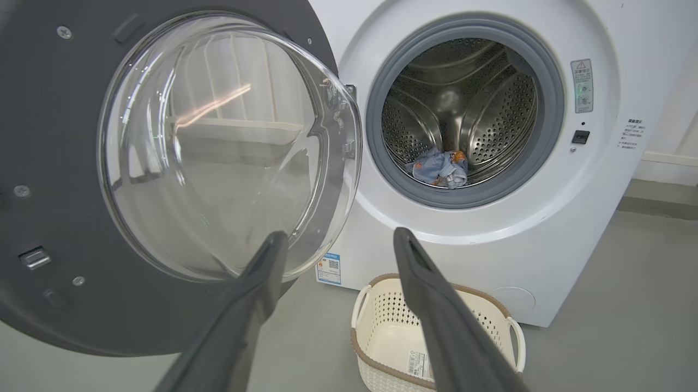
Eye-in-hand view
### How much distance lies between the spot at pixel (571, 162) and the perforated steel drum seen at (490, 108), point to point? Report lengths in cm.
~31.7 cm

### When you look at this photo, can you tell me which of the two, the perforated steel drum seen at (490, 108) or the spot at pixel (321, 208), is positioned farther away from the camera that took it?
the perforated steel drum seen at (490, 108)

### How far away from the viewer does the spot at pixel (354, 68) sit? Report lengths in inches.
~17.7 in

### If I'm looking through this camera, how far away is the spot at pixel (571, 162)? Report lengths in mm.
~427 mm

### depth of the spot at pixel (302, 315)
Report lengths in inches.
~25.9 in

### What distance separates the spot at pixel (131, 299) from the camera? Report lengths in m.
~0.201 m

